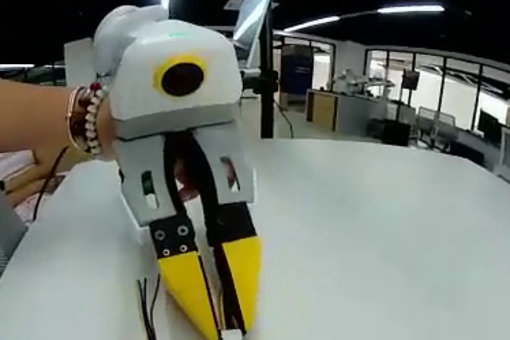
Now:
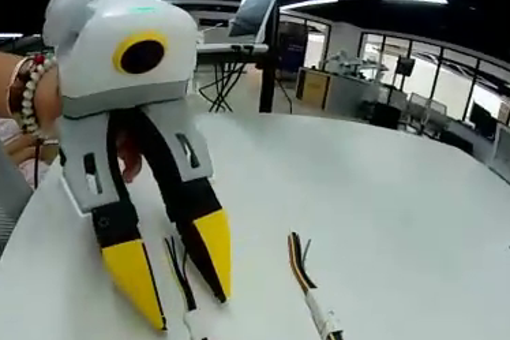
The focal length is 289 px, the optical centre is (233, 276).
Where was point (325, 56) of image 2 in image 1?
[332, 76]
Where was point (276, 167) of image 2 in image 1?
[265, 196]
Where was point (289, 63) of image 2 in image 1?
[297, 86]
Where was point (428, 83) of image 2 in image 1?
[435, 95]
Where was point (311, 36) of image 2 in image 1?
[317, 57]
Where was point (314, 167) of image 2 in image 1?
[306, 193]
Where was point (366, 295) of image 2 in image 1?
[347, 336]
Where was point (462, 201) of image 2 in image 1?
[470, 215]
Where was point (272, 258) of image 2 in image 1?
hidden
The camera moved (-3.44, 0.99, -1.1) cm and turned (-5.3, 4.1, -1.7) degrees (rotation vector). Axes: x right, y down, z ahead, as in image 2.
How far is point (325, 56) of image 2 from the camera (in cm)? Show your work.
Same point in image 1: (332, 76)
Lens distortion: too large to triangulate
Depth by eye: about 449.2 cm
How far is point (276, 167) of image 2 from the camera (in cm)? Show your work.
Same point in image 1: (265, 196)
Lens distortion: too large to triangulate
Depth by eye: about 33.0 cm
